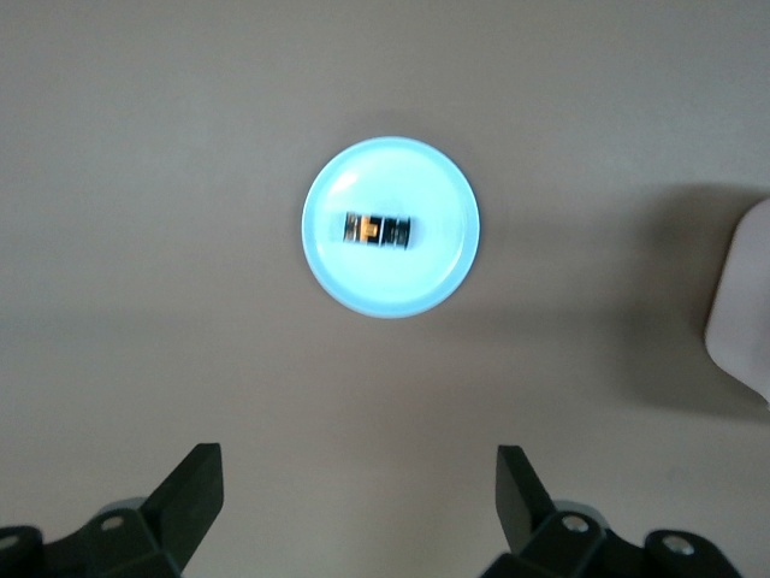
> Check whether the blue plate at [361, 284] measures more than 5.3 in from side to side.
yes
